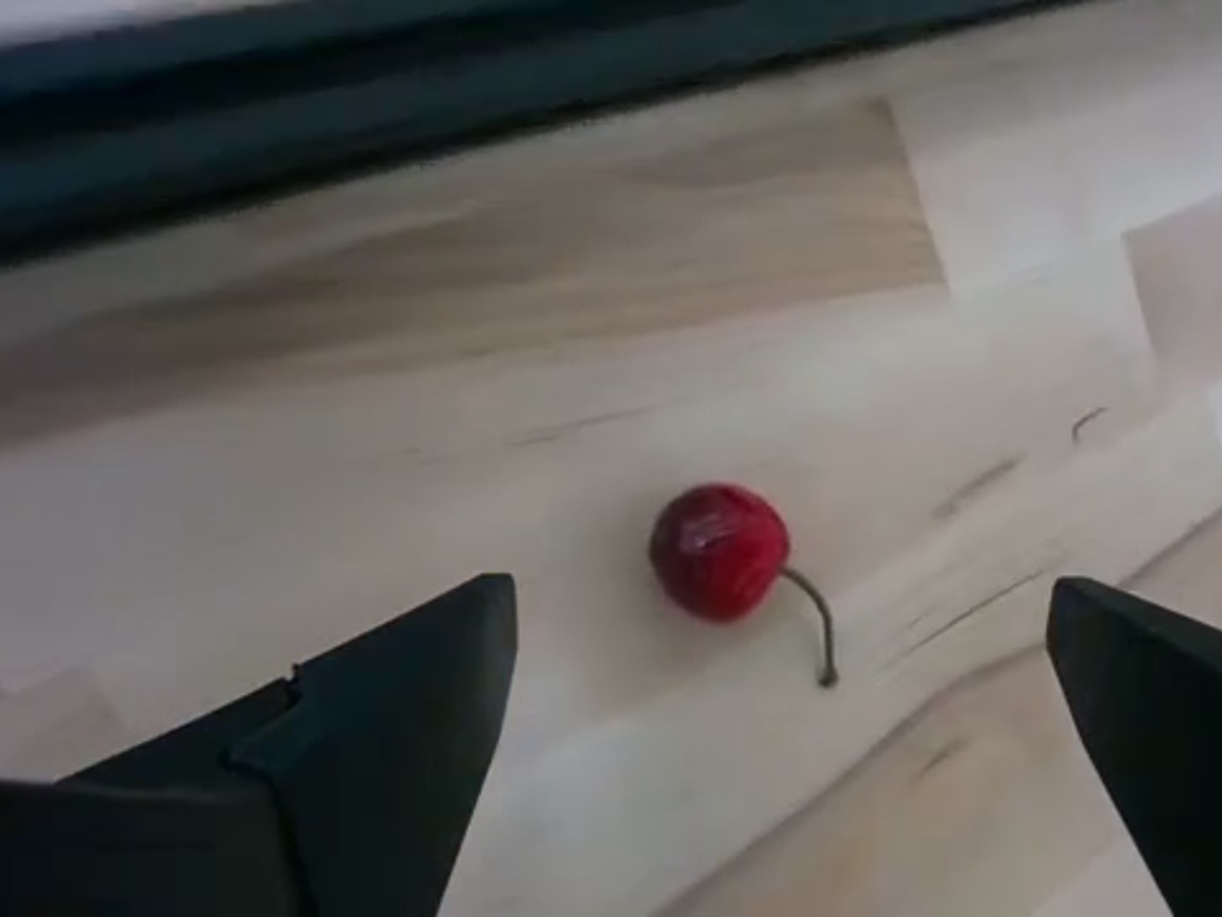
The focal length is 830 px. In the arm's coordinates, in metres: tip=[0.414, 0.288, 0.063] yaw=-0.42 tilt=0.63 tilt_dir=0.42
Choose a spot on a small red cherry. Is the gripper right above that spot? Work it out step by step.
Small red cherry: pixel (719, 551)
Going straight down, the gripper lands at: (699, 600)
Gap right in the image ≈ 0.002 m
Gap up in the image ≈ 0.008 m
Image right, in the arm's axes = (cos(yaw), sin(yaw)) = (cos(-0.42), sin(-0.42)) = (0.913, -0.408)
Image up, in the arm's axes = (-sin(yaw), cos(yaw)) = (0.408, 0.913)
Move = gap right · image right + gap up · image up = 0.002 · (0.913, -0.408) + 0.008 · (0.408, 0.913) = (0.005, 0.006) m
Goal = tip + move = (0.414, 0.288) + (0.005, 0.006) = (0.419, 0.294) m
Length of the move = √(0.005² + 0.006²) = 0.008 m
Lined up (within 0.02 m)? 0.008 < 0.02, so yes
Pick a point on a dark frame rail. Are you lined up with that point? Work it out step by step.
Dark frame rail: pixel (400, 128)
Going straight down, the gripper lands at: (699, 600)
Gap right in the image ≈ -0.049 m
Gap up in the image ≈ 0.070 m
Image right, in the arm's axes = (cos(yaw), sin(yaw)) = (cos(-0.42), sin(-0.42)) = (0.913, -0.408)
Image up, in the arm's axes = (-sin(yaw), cos(yaw)) = (0.408, 0.913)
Move = gap right · image right + gap up · image up = -0.049 · (0.913, -0.408) + 0.070 · (0.408, 0.913) = (-0.016, 0.084) m
Goal = tip + move = (0.414, 0.288) + (-0.016, 0.084) = (0.398, 0.372) m
Length of the move = √((-0.016)² + 0.084²) = 0.086 m
Lined up (within 0.02 m)? 0.086 ≥ 0.02, so no
